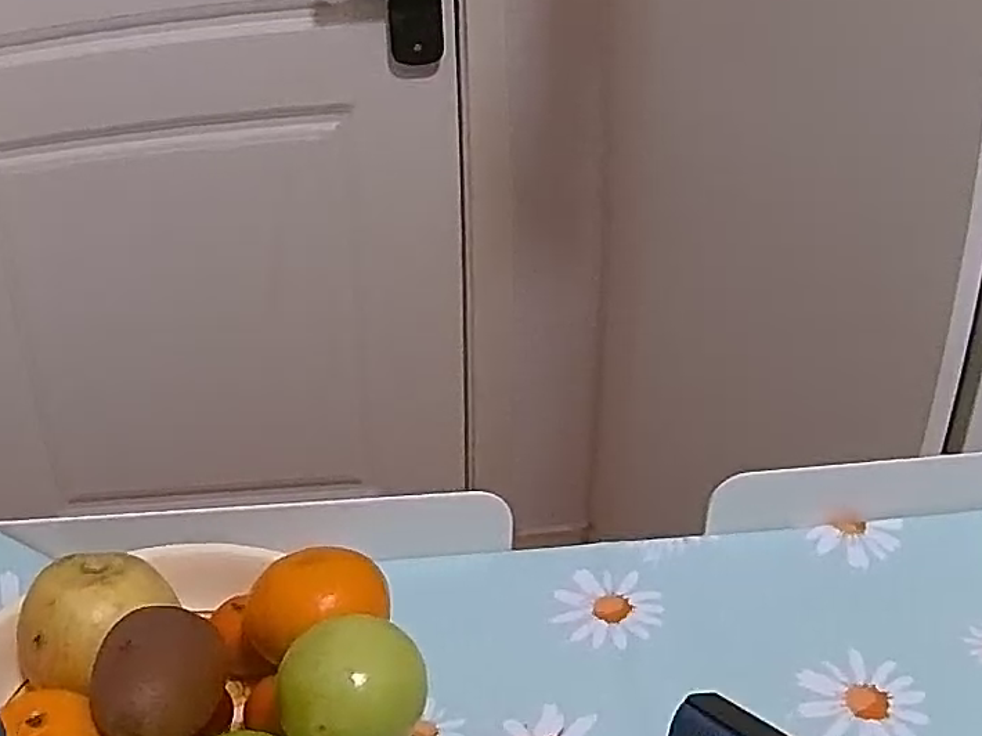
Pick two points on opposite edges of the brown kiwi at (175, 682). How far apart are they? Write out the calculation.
Physical size ≈ 4.8 cm
Opposite edges: (95, 664), (222, 693)
Apparent size = √((222 − 95)² + (693 − 664)²) = 130 px
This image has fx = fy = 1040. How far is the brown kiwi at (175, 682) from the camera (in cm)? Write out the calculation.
Depth = focal length × physical size / apparent size = 1040 × 4.8 / 130 = 38.4 cm
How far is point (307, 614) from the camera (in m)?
0.401
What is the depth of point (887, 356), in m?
0.625
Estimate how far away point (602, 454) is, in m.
1.488
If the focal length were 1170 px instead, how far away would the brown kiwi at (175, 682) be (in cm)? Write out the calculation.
Depth = focal length × physical size / apparent size = 1170 × 4.8 / 130 = 43.2 cm
